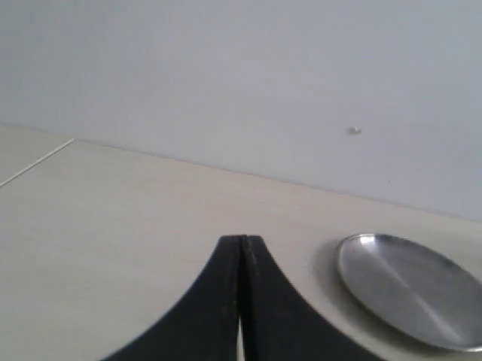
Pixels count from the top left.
Where in the image can you see the plate? (407, 290)
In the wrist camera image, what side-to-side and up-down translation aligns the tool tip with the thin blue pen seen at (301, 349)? I don't see any thin blue pen in this image.
